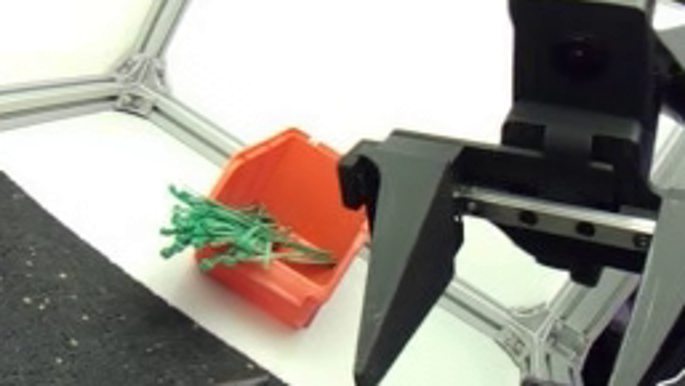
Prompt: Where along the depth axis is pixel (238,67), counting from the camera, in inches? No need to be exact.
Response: 34

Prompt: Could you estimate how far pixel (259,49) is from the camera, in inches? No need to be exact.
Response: 33

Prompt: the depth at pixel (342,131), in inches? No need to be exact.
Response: 33

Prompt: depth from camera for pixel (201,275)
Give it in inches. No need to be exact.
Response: 23

